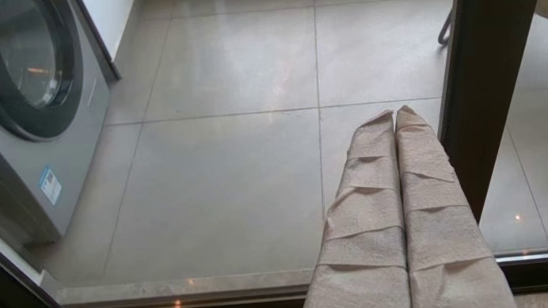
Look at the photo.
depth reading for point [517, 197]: 1157 mm
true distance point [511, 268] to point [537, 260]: 56 mm
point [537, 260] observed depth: 997 mm
